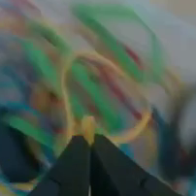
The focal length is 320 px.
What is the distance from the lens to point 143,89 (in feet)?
0.665

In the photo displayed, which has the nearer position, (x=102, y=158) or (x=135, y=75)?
(x=102, y=158)

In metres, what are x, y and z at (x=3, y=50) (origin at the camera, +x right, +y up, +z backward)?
(-0.064, 0.032, -0.206)

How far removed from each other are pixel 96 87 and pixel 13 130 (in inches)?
2.27

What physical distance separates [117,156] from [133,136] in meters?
0.111

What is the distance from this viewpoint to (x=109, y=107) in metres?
0.197

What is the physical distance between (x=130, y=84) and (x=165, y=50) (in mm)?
31

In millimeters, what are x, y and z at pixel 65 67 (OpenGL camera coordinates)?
(-21, 19, -201)

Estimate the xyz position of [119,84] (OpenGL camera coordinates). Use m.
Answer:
(0.013, 0.008, -0.202)

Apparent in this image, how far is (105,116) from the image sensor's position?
19.5 cm

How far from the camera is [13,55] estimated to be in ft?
0.672

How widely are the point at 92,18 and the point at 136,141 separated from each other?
8.2 centimetres

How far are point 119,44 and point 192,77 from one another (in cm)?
4.9

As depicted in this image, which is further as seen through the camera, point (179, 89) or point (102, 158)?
point (179, 89)

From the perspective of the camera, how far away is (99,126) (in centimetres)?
19.4

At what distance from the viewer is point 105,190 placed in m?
0.078

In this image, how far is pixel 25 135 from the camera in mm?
184

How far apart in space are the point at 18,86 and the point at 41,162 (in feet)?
0.173

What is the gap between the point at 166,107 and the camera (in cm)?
20.2

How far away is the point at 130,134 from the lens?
0.644 ft
